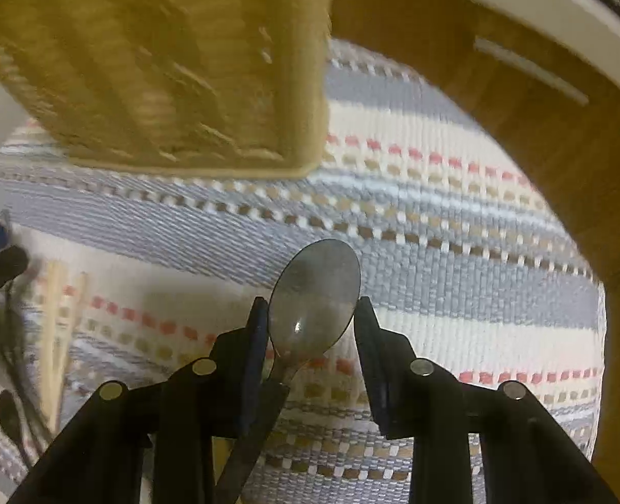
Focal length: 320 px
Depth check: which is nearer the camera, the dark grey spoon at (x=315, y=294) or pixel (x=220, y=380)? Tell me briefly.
Should be pixel (x=220, y=380).
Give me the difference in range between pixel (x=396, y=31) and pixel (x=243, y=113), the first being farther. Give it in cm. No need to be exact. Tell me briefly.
11 cm.
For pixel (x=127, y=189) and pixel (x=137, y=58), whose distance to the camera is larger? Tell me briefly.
Pixel (x=127, y=189) is further away.
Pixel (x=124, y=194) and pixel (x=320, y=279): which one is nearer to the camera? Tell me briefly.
Going with pixel (x=320, y=279).
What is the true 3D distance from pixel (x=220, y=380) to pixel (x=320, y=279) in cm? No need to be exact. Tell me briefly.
~6 cm
